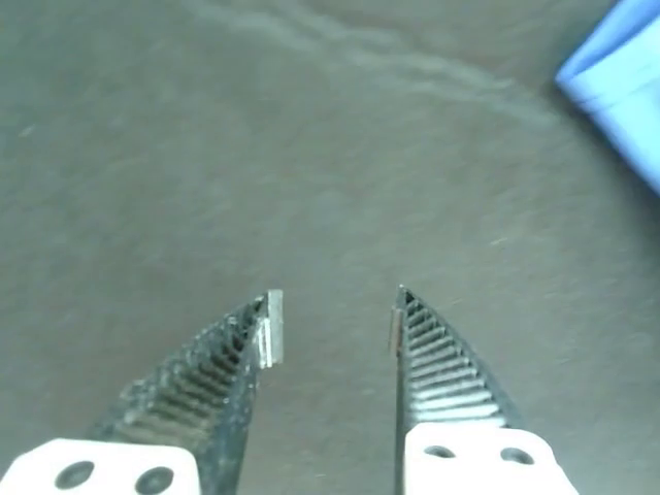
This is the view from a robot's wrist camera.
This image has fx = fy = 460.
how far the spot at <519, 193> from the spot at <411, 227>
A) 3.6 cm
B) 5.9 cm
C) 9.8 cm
B
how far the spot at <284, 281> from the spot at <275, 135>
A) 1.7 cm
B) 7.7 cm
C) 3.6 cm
B
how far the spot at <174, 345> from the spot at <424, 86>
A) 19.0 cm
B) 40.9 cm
A
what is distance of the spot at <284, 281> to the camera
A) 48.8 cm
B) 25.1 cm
B
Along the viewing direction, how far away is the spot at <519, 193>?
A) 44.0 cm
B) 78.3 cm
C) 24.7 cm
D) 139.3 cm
C
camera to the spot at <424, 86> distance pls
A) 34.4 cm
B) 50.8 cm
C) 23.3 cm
C
